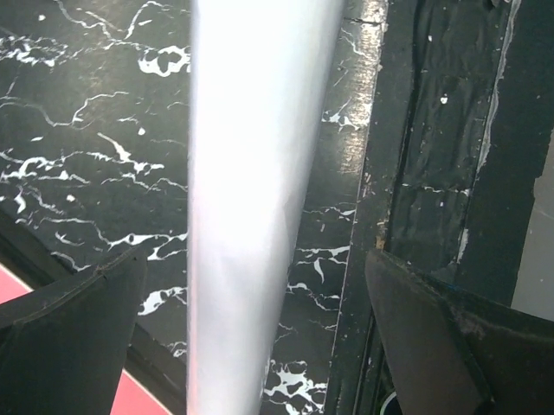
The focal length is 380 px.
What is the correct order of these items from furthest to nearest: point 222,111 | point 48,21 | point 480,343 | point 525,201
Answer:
point 525,201 → point 48,21 → point 222,111 → point 480,343

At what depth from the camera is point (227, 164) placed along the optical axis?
176 mm

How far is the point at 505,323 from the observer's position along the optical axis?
0.08m

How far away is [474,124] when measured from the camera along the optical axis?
0.33m

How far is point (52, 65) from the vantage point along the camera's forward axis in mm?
315

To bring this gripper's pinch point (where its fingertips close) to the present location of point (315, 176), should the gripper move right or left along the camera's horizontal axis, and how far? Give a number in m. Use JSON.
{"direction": "right", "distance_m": 0.042}

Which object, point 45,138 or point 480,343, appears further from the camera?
point 45,138

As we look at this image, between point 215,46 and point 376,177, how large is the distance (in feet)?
0.71

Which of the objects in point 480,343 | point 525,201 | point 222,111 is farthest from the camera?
point 525,201

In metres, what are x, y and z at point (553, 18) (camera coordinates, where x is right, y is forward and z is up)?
(0.226, 0.315, 0.154)

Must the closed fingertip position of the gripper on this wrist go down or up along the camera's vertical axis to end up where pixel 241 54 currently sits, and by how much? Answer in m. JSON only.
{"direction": "up", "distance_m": 0.082}

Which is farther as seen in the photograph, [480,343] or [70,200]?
[70,200]

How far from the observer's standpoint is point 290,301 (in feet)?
1.15

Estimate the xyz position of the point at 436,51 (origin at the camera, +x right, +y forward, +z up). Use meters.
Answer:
(0.134, 0.321, 0.132)

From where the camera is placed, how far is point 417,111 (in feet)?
1.08

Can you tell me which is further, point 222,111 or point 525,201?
point 525,201

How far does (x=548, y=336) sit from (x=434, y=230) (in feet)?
0.96

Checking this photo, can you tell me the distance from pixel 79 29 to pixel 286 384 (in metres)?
0.37

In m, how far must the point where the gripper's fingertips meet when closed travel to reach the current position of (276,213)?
0.05

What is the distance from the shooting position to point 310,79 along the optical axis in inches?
6.48

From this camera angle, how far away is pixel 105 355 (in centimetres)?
10.9

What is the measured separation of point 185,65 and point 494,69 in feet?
0.86

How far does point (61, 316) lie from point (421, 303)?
0.296 feet

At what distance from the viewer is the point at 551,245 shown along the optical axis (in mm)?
345

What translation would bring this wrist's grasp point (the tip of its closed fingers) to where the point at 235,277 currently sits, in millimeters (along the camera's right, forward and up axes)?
(-15, 61, -20)

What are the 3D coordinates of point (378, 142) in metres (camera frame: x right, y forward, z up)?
(0.088, 0.332, 0.057)

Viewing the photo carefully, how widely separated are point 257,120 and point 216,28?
0.133ft
